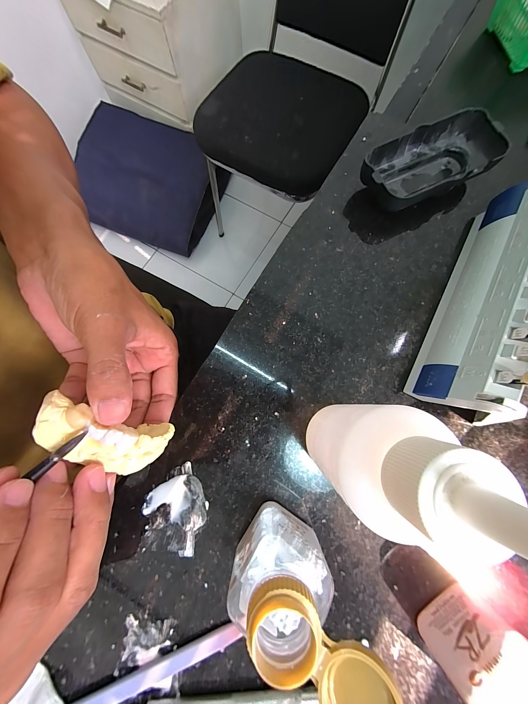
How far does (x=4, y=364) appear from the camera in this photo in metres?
0.187

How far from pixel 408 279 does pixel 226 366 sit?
16.1 centimetres

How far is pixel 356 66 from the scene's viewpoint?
65.4cm

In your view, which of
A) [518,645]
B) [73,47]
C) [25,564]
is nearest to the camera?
[25,564]

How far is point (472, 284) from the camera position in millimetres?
170

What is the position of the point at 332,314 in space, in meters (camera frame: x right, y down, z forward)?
(0.054, -0.029, 0.189)

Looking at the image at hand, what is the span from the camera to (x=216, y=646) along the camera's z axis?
0.143 meters

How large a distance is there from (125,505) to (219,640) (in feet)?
0.321

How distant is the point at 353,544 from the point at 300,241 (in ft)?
0.737

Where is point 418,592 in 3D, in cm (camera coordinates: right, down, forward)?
(9.7, 15.1, 15.1)

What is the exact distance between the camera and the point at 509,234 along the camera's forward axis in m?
0.165

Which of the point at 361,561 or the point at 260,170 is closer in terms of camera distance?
the point at 361,561

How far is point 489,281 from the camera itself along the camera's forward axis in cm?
15.9

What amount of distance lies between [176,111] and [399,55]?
789 mm

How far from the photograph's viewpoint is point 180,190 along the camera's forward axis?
3.271ft

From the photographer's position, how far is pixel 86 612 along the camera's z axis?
0.490 feet

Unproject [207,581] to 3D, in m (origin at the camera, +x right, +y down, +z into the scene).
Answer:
(-0.036, 0.146, 0.153)

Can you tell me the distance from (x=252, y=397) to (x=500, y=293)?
0.172 metres

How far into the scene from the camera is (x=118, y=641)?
0.482 feet

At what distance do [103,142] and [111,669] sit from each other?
4.960 ft

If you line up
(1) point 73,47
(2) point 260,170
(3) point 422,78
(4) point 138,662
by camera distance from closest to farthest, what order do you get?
(4) point 138,662 < (3) point 422,78 < (2) point 260,170 < (1) point 73,47

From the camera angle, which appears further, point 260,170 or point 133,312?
point 260,170
